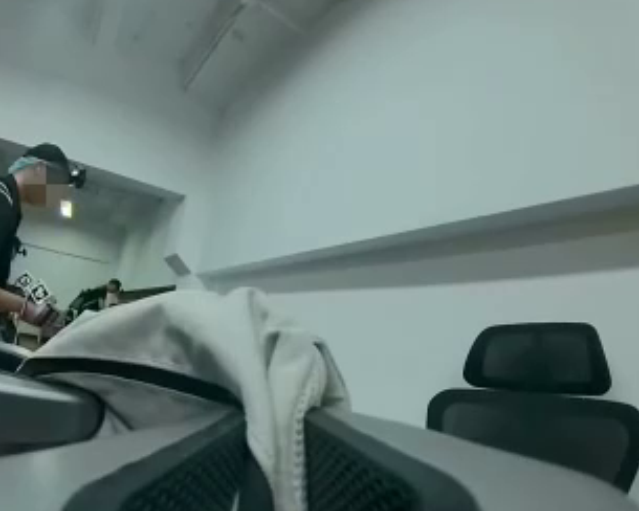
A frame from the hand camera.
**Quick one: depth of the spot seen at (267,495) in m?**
0.10

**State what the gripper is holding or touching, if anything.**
The gripper's jaws are touching a piece of pale, off-white fabric that looks like a garment or bag.

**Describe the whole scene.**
A pale fabric item is draped over the gripper's jaws in a room with plain white walls. A black mesh office chair with a headrest stands on the right. On the left, a person in dark clothing and a cap is looking down, with an opening to another area behind them.

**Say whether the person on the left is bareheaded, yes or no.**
No, they are wearing a dark cap.

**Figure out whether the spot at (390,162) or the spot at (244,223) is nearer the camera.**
spot at (390,162)

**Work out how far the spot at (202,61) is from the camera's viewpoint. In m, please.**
2.24

